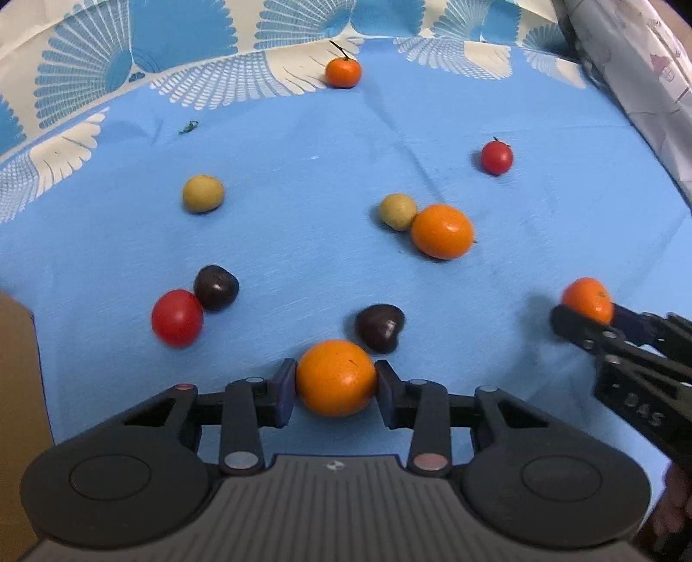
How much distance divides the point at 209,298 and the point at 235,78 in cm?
26.4

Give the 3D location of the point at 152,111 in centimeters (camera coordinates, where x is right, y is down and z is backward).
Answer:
(-18.5, -17.7, -24.5)

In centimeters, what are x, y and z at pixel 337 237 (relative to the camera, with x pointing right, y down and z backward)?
(-0.1, -3.4, -20.4)

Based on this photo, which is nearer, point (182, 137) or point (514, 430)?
point (514, 430)

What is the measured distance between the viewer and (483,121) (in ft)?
0.936

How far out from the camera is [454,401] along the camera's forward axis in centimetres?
9.7

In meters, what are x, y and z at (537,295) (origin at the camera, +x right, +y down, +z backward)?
(0.139, 0.004, -0.194)

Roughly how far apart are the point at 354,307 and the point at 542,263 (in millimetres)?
149

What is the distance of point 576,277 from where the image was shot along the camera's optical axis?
0.204 meters

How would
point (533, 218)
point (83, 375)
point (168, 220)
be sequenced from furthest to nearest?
point (533, 218) > point (168, 220) > point (83, 375)

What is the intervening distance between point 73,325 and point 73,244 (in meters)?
0.071

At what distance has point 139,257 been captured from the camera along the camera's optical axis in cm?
18.8

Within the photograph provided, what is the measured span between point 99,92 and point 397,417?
1.450ft

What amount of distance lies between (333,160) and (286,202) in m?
0.056

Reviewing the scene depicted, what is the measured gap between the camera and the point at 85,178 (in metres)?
0.215

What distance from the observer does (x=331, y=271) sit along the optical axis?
0.633 ft

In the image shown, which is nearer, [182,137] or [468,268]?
[468,268]

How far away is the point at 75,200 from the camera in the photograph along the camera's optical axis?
205 mm

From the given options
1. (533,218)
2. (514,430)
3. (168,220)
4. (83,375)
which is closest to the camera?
(514,430)

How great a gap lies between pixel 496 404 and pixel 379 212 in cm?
15.5

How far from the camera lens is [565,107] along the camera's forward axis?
1.146 feet

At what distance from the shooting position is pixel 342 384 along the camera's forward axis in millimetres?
126

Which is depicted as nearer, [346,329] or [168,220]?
[346,329]
